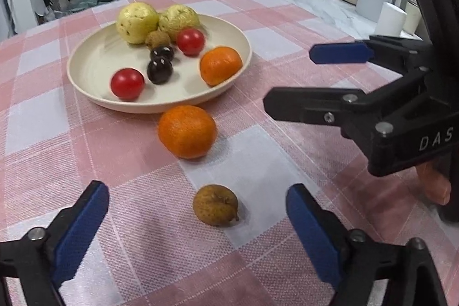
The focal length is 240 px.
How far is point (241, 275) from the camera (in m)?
0.116
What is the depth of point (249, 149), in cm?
18.2
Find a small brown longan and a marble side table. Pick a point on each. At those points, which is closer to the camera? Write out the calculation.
Small brown longan: at (216, 204), depth ≈ 12.6 cm
Marble side table: at (328, 4), depth ≈ 78.1 cm
Comparison: 12.6 < 78.1
Closer to the camera: small brown longan
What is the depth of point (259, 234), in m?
0.134
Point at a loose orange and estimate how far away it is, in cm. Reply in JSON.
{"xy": [187, 132], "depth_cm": 15.5}
